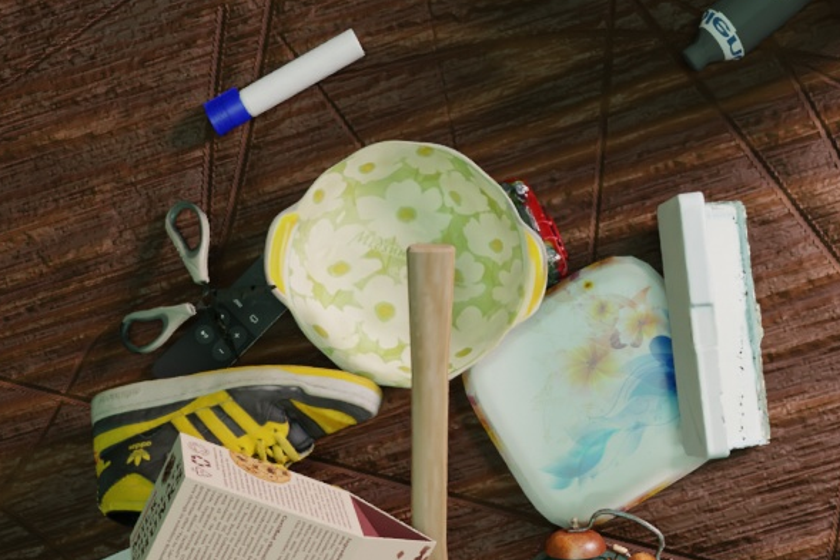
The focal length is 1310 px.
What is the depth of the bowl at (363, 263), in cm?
103.4
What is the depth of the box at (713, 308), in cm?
100.3
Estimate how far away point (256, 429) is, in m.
0.971
